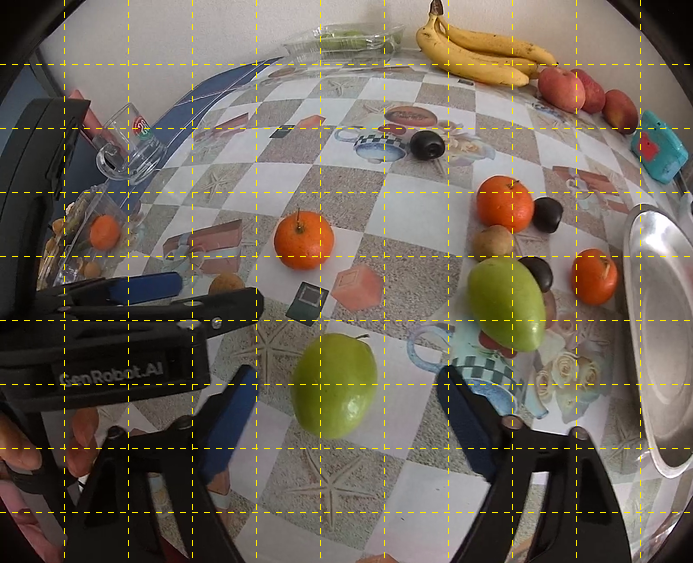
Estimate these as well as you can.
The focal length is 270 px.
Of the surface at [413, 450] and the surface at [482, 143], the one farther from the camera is the surface at [482, 143].
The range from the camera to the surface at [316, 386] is 105mm.
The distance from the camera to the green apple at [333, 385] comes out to 105mm.
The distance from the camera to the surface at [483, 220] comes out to 148mm.
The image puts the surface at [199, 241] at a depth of 197mm.
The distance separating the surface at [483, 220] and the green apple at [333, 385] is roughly 133mm.
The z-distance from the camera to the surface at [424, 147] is 173mm.
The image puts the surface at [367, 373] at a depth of 113mm.
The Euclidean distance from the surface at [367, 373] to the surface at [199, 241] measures 177mm.
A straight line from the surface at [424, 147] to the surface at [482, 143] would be 67mm long.
